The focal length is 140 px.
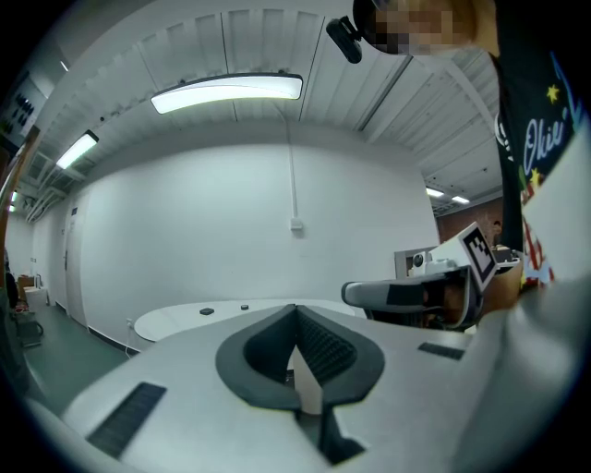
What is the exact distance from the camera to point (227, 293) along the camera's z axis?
3.197ft

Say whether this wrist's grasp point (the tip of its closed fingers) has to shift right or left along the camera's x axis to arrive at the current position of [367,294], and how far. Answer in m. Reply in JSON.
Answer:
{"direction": "right", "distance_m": 0.064}

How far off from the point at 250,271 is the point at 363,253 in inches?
38.66

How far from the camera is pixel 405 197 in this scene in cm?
139.8

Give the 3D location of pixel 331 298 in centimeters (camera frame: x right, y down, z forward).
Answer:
(30.6, 53.2, 108.2)

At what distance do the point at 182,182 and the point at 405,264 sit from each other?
2.222 meters

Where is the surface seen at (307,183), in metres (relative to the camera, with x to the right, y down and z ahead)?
(0.107, -0.473, 1.220)

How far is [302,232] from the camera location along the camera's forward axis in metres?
1.137

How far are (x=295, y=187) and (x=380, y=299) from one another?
1.185 meters

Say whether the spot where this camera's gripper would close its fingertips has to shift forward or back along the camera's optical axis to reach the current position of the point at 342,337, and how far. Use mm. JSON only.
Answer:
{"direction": "back", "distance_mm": 48}

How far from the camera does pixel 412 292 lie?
10.3 cm

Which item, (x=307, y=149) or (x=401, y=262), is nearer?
(x=401, y=262)

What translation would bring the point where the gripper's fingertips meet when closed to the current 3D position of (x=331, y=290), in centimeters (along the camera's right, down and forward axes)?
(28.8, 40.7, 98.2)

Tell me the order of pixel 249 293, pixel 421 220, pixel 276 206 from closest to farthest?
pixel 249 293, pixel 276 206, pixel 421 220

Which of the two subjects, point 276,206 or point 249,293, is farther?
point 276,206

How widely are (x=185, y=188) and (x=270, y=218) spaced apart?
864 millimetres

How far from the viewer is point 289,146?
126.9cm

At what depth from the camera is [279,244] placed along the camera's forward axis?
3.589 ft

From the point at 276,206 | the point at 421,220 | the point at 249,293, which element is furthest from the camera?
the point at 421,220

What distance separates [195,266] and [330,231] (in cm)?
115.8

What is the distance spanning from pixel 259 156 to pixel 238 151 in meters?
0.215

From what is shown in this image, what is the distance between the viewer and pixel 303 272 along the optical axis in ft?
3.555

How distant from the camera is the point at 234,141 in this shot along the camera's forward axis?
1.200 metres

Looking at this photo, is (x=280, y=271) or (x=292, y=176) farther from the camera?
(x=292, y=176)

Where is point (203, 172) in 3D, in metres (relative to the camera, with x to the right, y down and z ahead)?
(-0.860, -0.591, 1.104)

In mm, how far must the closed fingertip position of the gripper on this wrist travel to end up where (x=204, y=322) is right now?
765

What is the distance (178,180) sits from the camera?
1056mm
